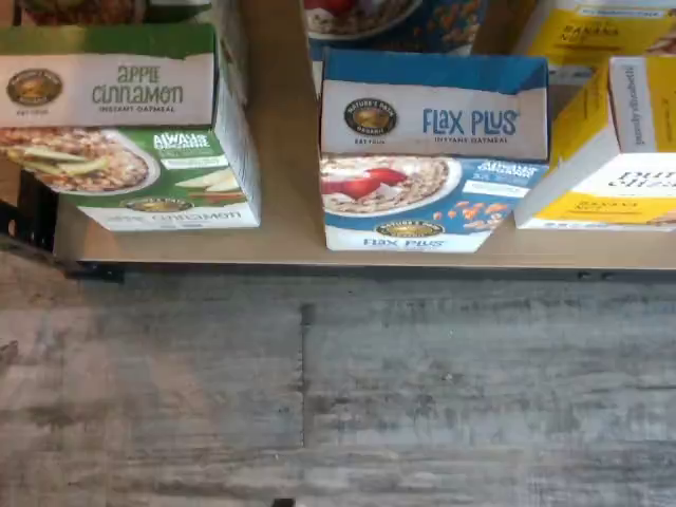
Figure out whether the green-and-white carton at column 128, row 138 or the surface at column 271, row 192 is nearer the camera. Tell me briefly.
The green-and-white carton at column 128, row 138 is closer.

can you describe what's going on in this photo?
several boxes, including apple cinnamon and flax plus instant oatmeal, are standing on a tan shelf. below the shelf is a worn-looking gray wood-style floor with nothing much on it.

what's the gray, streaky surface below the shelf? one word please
floor

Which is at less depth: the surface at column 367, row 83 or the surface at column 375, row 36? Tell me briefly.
The closer one is the surface at column 367, row 83.

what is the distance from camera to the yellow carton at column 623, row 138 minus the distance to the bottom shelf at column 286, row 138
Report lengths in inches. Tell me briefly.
About -8.1 in.

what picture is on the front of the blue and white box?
a bowl of oatmeal with red fruit

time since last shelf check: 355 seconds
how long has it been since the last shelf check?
355 seconds

